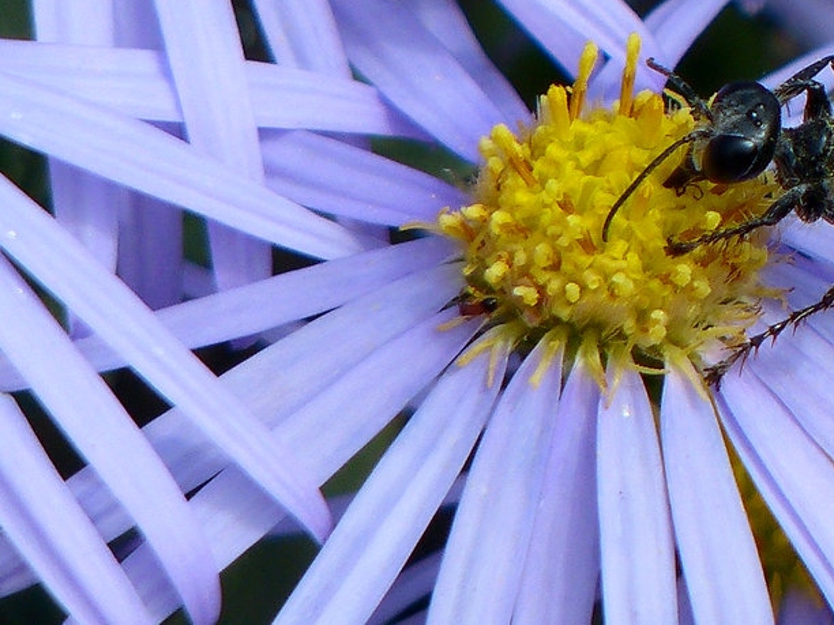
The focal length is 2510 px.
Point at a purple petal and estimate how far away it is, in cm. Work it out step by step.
Location: (383, 489)
Opposite edges: (168, 612), (470, 326)
Span in pixels = sqrt((470 - 168)^2 + (612 - 326)^2) = 416 px
True span: about 1.2 cm
Depth = focal length * true span / span in pixels = 2510 * 1.2 / 416 = 7.2 cm
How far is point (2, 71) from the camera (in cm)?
6.9
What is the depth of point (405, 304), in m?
0.076
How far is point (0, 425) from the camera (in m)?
0.066
